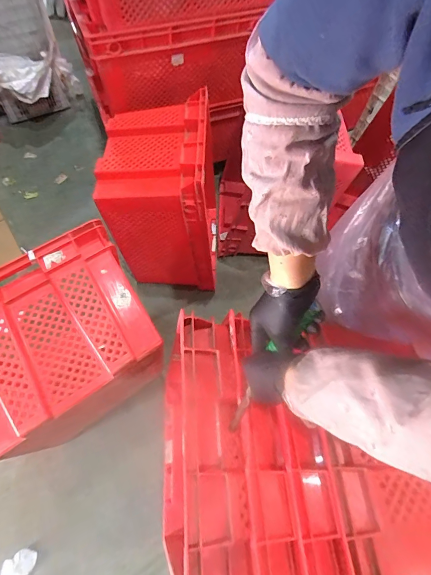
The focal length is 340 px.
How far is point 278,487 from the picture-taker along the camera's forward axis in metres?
0.57

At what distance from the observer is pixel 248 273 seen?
144.1cm

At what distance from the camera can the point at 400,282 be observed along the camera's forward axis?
441 mm

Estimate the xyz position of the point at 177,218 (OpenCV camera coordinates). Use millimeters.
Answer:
(-116, -211, 978)

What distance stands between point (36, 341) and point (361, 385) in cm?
61.3

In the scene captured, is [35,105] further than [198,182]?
Yes

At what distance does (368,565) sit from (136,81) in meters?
1.28

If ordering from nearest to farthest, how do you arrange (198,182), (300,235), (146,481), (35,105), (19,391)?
(300,235) → (19,391) → (198,182) → (146,481) → (35,105)

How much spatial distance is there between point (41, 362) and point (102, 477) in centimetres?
62.8

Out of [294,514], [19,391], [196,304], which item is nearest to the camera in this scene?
[294,514]

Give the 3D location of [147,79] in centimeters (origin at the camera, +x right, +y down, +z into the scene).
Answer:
(-23.2, -70.9, 104.8)

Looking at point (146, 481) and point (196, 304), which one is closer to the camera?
point (146, 481)

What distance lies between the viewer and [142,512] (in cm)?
111.3

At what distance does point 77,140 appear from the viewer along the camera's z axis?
6.131ft

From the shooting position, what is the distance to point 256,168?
0.35 m

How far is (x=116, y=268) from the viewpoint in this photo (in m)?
0.78

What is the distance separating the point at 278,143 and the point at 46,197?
1598mm

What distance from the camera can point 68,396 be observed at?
0.68 meters

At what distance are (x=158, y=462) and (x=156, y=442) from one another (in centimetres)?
5.5

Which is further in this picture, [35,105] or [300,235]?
[35,105]

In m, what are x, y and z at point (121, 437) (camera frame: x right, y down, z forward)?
(-0.318, 0.479, 1.185)

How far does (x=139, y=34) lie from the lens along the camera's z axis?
36.01 inches

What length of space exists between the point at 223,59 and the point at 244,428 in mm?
1178
